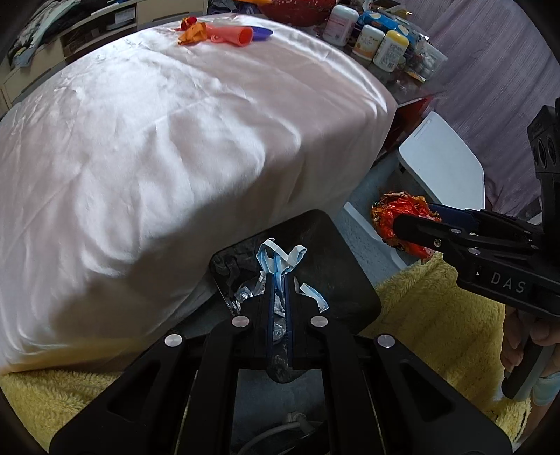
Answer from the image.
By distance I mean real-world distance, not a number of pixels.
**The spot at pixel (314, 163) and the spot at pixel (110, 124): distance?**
0.200 meters

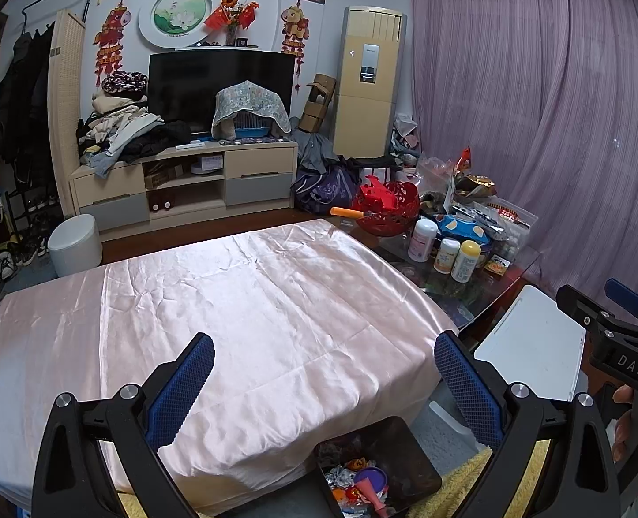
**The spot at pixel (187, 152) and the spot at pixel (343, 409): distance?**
1.549 meters

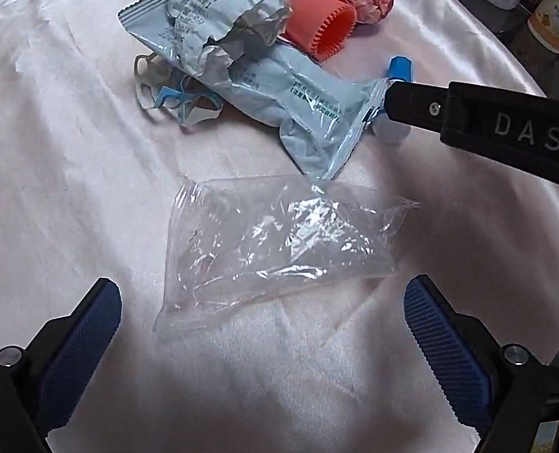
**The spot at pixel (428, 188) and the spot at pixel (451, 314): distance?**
0.095 meters

